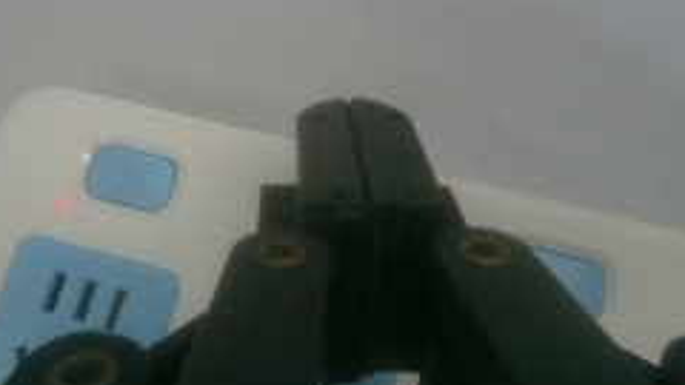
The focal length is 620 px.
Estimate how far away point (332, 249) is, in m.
0.080
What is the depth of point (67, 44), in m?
0.168
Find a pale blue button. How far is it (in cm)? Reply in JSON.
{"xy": [132, 172], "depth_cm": 12.5}
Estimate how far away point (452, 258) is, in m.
0.072
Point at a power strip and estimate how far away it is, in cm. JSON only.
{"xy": [109, 209], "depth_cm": 12.2}
